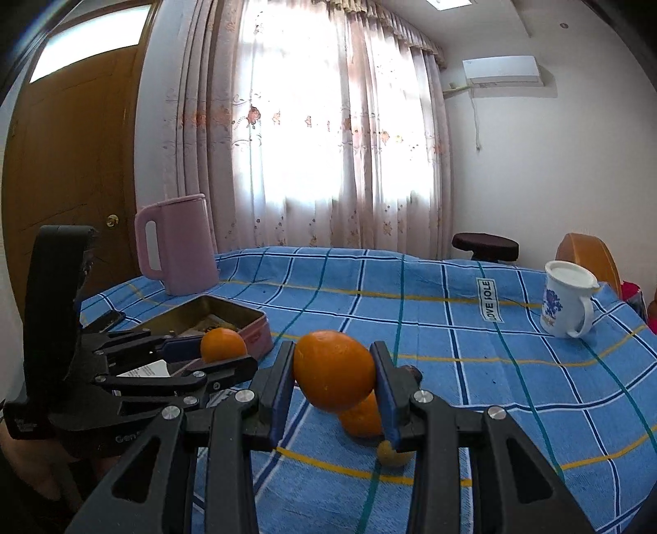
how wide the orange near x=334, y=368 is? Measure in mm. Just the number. 32
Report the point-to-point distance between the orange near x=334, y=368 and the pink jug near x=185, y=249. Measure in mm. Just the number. 502
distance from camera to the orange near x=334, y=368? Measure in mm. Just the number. 94
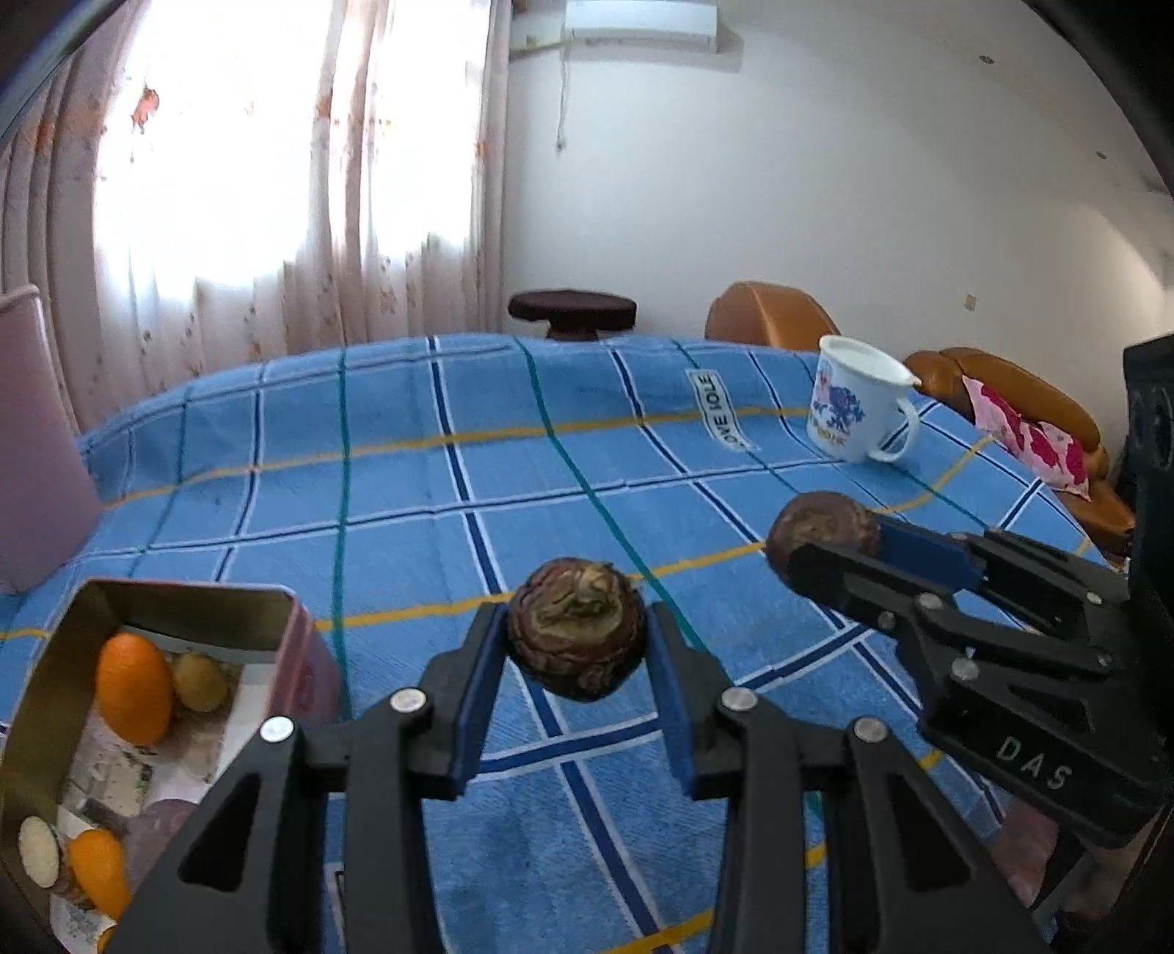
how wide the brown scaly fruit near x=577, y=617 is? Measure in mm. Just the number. 36
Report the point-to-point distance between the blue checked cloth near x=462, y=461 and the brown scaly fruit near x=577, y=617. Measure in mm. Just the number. 218
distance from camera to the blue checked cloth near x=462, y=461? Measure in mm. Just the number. 303
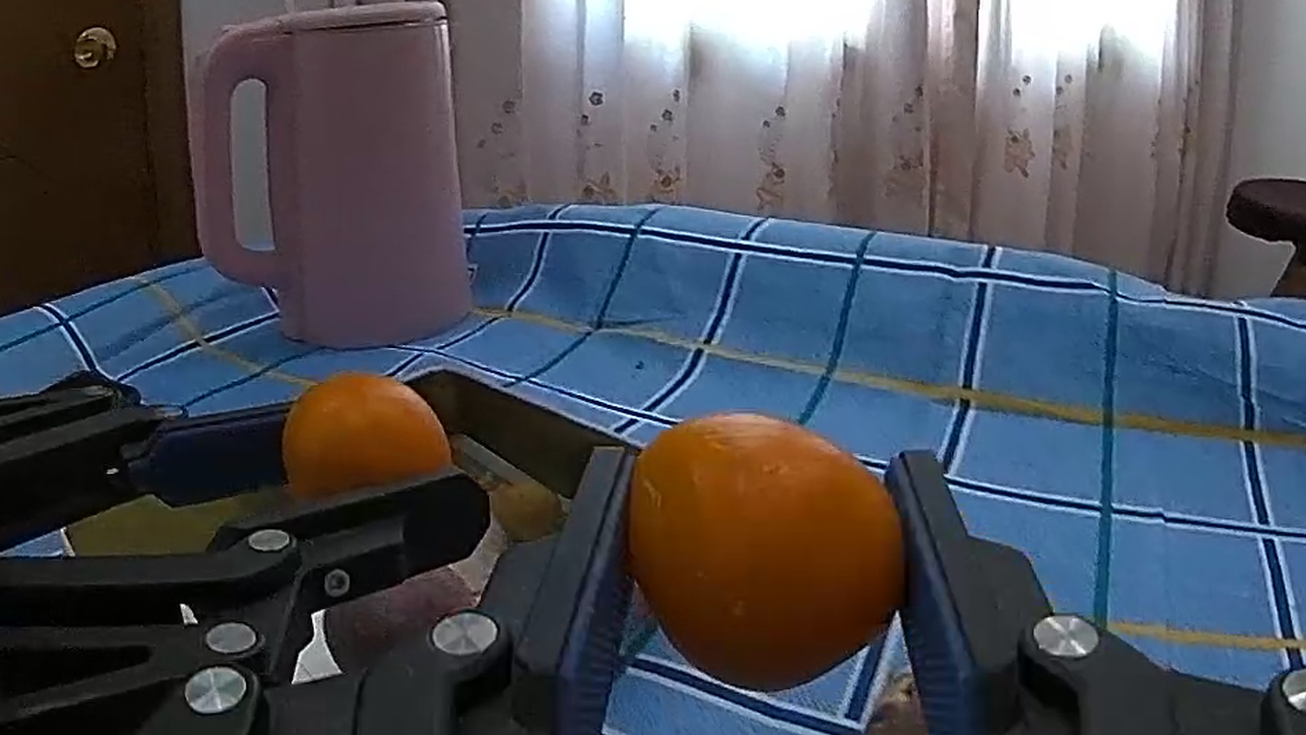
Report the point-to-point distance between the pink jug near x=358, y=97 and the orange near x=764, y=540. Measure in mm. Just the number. 467
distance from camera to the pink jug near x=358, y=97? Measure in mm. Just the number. 472
